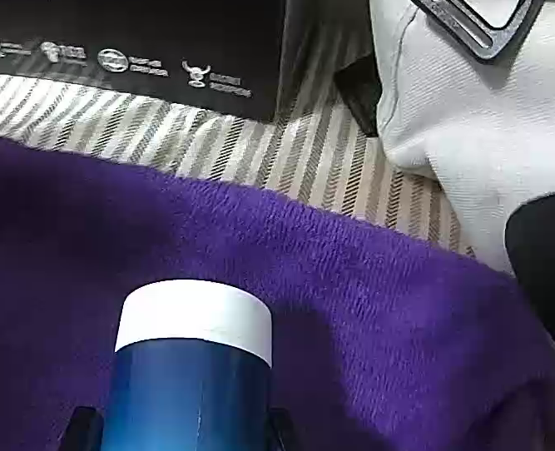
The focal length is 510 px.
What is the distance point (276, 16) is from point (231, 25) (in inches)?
0.65

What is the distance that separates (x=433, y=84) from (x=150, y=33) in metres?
0.099

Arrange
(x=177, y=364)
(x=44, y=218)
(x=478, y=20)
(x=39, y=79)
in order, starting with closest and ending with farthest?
(x=177, y=364)
(x=478, y=20)
(x=44, y=218)
(x=39, y=79)

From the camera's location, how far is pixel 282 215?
12.9 centimetres

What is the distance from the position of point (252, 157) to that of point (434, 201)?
6.9 cm

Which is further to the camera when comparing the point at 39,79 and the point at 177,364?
the point at 39,79

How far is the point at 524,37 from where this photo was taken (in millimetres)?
109

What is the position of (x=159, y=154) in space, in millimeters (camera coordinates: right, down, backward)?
(-43, -27, -186)

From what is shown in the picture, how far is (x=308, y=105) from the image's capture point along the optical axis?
20.7 cm

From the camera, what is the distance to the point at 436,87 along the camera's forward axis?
0.455 feet

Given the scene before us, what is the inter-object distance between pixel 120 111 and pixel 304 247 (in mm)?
110

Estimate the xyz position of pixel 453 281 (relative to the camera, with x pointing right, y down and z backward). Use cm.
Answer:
(4.4, 1.3, -12.2)

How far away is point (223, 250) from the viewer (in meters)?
0.130

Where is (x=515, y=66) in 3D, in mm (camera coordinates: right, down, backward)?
(60, -40, -113)

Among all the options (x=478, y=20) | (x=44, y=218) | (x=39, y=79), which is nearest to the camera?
(x=478, y=20)

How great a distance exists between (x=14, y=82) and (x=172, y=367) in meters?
0.173

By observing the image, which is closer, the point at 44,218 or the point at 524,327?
the point at 524,327

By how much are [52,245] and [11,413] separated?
0.051 meters

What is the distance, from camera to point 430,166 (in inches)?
5.92

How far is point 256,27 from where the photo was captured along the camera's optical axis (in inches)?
6.41

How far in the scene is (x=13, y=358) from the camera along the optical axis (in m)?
0.130

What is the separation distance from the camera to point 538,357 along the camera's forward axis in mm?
109

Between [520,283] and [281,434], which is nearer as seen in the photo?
[281,434]
